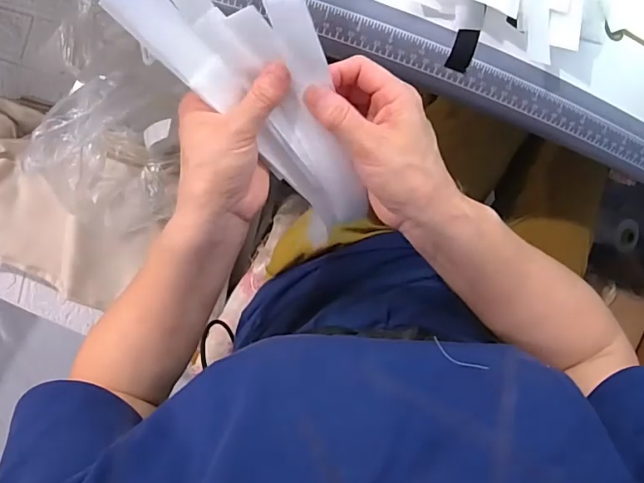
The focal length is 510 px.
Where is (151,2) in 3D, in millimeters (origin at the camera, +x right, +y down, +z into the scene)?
(-93, -134, 254)

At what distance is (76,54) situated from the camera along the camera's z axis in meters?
0.61

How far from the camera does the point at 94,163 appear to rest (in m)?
0.50

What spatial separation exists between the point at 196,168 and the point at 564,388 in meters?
0.28

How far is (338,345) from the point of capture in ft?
1.08

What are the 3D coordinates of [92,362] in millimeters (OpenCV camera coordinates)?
(-171, 100, 361)

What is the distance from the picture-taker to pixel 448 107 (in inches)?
20.21

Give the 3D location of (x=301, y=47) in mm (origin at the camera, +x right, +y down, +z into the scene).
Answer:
(-10, -117, 297)

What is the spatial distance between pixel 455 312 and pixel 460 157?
19.7 cm

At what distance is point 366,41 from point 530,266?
200mm

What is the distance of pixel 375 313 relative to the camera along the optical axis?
0.41m

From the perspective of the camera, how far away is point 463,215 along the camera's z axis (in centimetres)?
32.2

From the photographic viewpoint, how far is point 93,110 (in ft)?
1.42

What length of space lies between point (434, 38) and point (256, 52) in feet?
0.45

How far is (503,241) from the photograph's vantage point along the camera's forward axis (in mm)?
332

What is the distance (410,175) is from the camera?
31.1 cm
